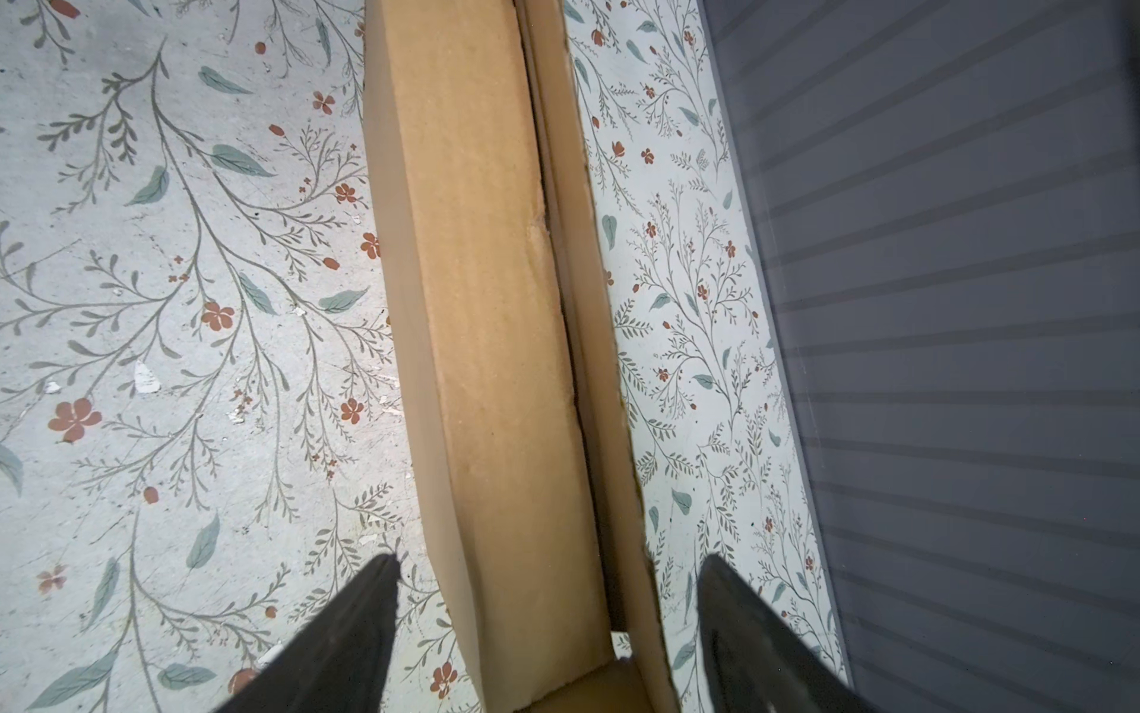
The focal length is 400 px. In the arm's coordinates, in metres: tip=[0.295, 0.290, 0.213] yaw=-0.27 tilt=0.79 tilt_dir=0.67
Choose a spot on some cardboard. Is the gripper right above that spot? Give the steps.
Cardboard: at (449, 122)
Spot straight below the gripper: (387, 470)
Offset right in the picture ~ -0.020 m (as if seen from straight overhead; perspective puts the point's pixel right of the landing spot)
Offset up in the picture ~ 0.116 m
Picture right, in the arm's axes = (cos(yaw), sin(yaw)) = (cos(-0.27), sin(-0.27)) = (0.964, -0.267)
Picture up, in the arm's axes = (-sin(yaw), cos(yaw)) = (0.267, 0.964)
Move = offset right * picture right + offset up * picture up = -0.020 * (0.964, -0.267) + 0.116 * (0.267, 0.964) = (0.012, 0.117) m
New position = tip + move = (0.295, 0.290) + (0.012, 0.117) = (0.307, 0.407) m
Distance to move = sqrt(0.012**2 + 0.117**2) = 0.118 m
Lined up (within 0.02 m)? 0.118 >= 0.02, so no
